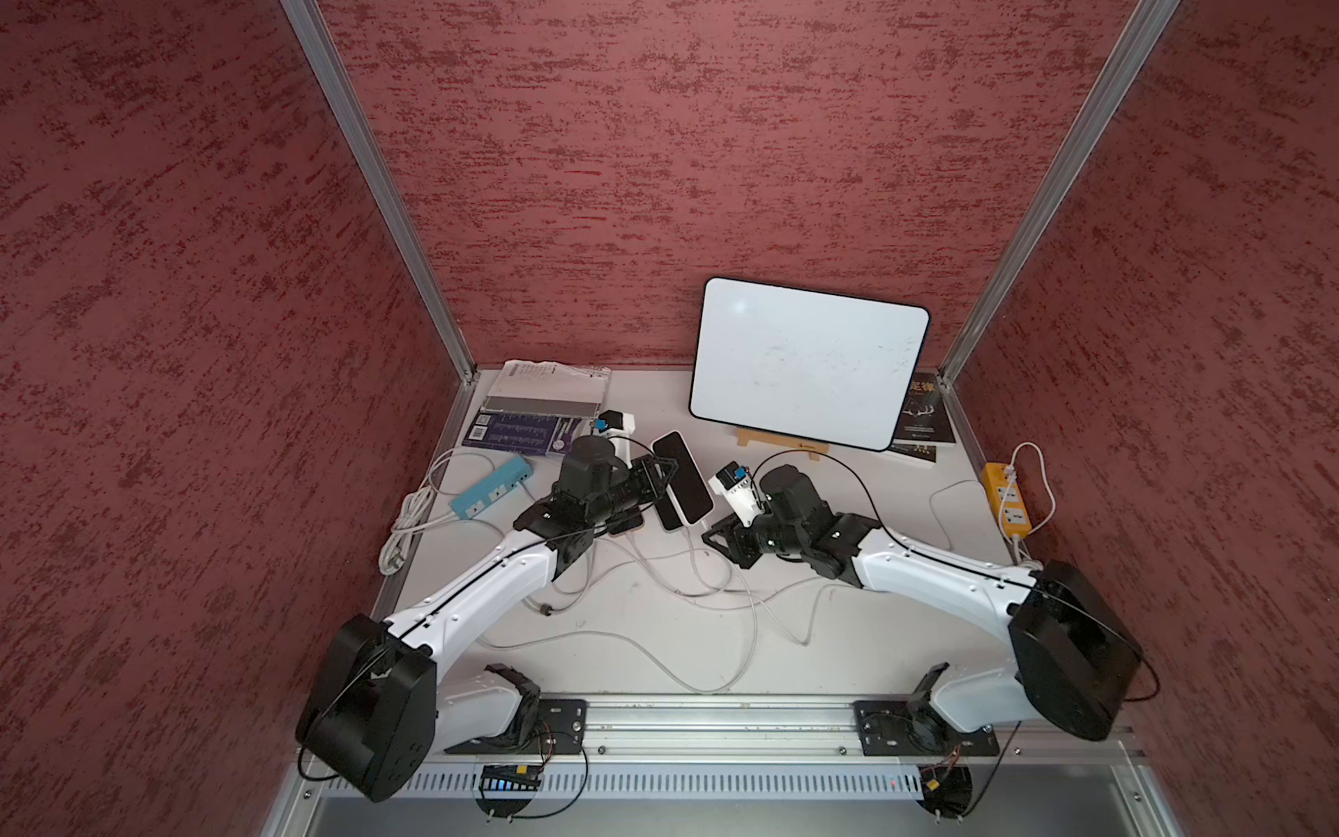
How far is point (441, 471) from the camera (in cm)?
105.8
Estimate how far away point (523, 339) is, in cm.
121.4
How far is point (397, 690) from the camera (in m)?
0.403
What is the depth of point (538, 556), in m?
0.563
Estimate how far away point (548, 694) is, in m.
0.786
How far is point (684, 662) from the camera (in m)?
0.817
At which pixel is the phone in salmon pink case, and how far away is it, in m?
(624, 523), 0.958 m
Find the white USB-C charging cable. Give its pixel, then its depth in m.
(750, 663), 0.799 m
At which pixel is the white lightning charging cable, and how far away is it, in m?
(811, 628), 0.857 m
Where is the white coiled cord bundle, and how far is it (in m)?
(389, 559), 0.918 m
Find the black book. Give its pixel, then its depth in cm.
(923, 427), 109.1 cm
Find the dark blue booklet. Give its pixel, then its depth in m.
(540, 433), 1.069 m
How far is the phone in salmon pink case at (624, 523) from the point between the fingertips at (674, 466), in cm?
20.8
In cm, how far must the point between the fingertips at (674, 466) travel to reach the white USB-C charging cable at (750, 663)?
33.3
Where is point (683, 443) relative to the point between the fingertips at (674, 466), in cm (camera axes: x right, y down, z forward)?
1.5, -3.6, 2.4
